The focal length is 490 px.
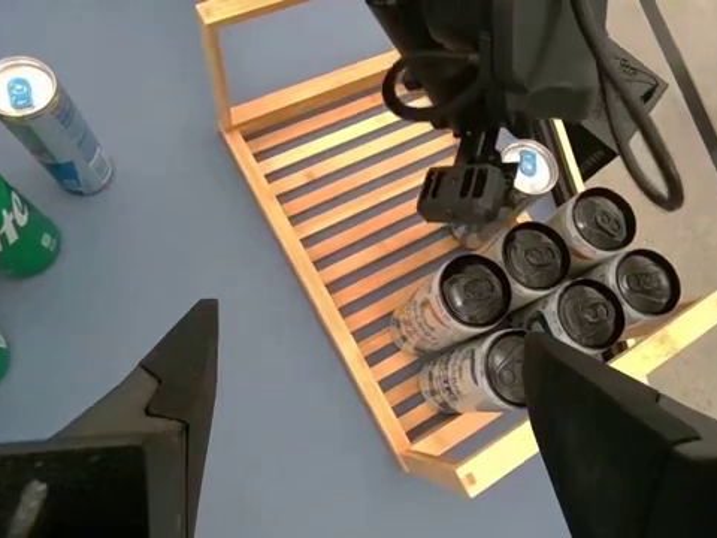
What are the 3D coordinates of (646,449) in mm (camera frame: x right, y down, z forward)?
(38, 24, 62)

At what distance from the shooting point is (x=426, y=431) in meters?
0.451

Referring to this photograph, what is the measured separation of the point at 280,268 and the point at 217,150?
5.77 inches

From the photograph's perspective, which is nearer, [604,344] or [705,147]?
[604,344]

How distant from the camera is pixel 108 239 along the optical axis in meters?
0.466

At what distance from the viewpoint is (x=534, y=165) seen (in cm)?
40.5

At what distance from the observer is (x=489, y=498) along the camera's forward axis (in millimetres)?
447

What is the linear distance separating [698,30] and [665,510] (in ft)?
8.348

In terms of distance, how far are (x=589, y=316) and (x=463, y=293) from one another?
0.096 metres

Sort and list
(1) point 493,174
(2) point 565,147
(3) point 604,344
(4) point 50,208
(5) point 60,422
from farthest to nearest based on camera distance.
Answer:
(2) point 565,147 → (4) point 50,208 → (5) point 60,422 → (3) point 604,344 → (1) point 493,174

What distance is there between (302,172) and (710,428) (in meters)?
0.482

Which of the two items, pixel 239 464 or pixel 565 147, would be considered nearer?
pixel 239 464

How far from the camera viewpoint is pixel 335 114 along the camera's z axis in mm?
545

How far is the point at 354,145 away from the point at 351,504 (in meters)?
0.364

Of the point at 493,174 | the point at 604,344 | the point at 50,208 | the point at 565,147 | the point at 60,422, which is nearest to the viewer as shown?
the point at 493,174

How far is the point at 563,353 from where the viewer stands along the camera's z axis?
8.7cm

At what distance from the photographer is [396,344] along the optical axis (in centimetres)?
47.1

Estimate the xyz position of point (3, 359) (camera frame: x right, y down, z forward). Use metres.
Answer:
(-0.299, 0.076, 0.406)

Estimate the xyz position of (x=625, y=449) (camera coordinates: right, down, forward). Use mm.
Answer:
(37, 25, 67)

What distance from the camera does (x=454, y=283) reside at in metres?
0.343

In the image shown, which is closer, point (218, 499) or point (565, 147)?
point (218, 499)

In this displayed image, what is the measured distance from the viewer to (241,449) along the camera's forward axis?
42.9cm

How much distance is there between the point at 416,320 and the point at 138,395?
33.8cm
